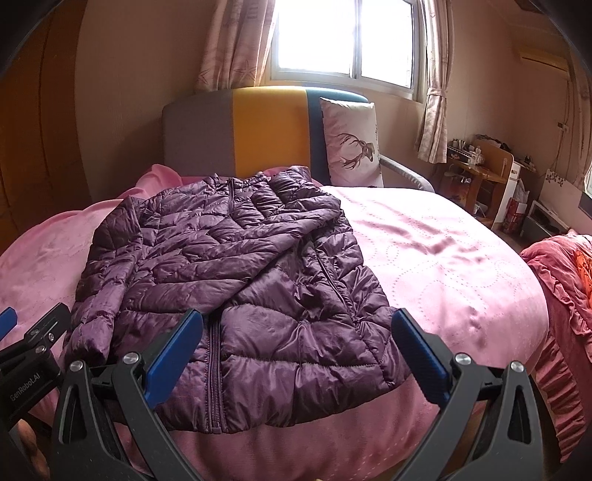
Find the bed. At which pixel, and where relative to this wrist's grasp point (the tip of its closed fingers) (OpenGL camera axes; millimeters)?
[444,266], offset (261, 3, -211)

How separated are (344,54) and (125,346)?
180.5 centimetres

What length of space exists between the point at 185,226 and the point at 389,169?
1.177 metres

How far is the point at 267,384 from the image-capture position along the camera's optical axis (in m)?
0.145

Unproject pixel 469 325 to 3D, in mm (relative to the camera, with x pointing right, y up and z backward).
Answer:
(234, -105, -228)

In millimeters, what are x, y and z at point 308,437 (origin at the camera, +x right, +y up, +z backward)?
(11, -170, -151)

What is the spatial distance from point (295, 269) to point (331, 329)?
10.5cm

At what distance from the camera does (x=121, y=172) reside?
3.736ft

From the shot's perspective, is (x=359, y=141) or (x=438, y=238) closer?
(x=438, y=238)

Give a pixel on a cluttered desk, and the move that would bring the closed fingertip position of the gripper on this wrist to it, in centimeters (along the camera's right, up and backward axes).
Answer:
(481, 170), offset (145.5, 64.2, -114.1)

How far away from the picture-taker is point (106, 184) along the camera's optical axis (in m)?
1.154

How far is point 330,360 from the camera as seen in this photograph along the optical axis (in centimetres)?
17.3

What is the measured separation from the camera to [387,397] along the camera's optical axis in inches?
7.09

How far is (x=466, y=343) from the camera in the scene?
0.211 m

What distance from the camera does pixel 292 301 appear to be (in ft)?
0.758

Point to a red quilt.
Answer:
(562, 281)

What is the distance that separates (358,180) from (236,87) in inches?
33.93

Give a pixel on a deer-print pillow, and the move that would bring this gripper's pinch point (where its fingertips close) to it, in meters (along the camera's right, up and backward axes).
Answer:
[352, 148], offset (0.275, 0.525, -0.897)

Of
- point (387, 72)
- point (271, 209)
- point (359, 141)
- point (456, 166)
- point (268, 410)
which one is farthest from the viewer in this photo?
point (456, 166)

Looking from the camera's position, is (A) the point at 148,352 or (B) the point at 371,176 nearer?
(A) the point at 148,352

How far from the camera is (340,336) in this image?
0.185 meters
